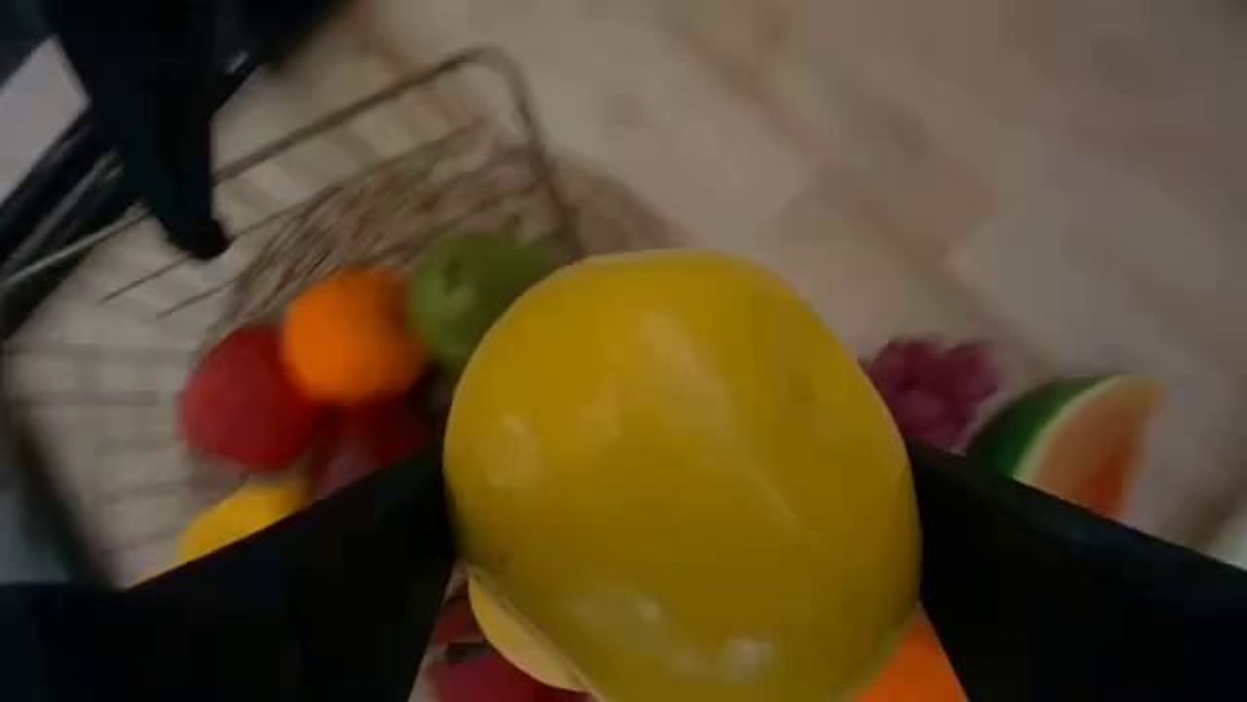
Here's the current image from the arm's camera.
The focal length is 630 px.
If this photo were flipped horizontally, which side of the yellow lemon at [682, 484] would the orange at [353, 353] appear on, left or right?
right

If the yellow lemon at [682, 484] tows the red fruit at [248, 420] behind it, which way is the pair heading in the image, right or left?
right

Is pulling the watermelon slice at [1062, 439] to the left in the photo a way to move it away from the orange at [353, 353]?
no

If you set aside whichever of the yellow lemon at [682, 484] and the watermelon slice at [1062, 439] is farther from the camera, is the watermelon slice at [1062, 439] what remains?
no

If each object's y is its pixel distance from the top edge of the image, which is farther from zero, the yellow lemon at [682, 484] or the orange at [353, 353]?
the yellow lemon

